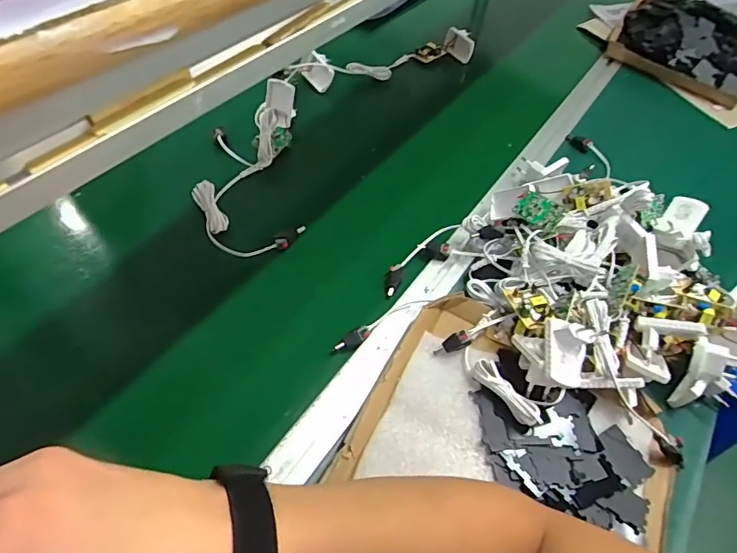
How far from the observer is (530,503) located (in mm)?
371

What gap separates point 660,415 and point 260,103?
625 millimetres

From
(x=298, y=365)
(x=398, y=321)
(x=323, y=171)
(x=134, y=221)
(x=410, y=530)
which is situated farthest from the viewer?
(x=323, y=171)

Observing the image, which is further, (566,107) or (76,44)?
(566,107)

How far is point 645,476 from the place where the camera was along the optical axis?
0.47 m

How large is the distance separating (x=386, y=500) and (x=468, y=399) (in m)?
0.20

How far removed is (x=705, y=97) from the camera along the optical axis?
3.504 ft

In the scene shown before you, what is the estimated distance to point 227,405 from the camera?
18.02 inches

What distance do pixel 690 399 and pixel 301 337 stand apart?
403 millimetres

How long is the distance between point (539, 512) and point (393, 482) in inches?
4.76

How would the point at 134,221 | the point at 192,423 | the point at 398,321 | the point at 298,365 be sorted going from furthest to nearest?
the point at 134,221 > the point at 398,321 > the point at 298,365 > the point at 192,423

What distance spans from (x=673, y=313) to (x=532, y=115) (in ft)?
1.55

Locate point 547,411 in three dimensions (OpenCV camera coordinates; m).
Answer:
(0.178, 0.134, 0.503)

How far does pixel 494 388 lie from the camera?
0.48 metres

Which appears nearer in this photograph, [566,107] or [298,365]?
[298,365]

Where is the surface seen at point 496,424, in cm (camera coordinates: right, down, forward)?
(12.1, 13.9, 47.3)

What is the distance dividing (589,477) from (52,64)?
491mm

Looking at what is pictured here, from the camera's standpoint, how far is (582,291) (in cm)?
54.0

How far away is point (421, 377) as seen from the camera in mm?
489

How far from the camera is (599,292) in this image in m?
0.54

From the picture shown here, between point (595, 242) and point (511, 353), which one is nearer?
point (511, 353)

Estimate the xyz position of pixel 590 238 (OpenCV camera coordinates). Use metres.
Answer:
(0.257, -0.044, 0.582)

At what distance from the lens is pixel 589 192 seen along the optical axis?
2.004 ft
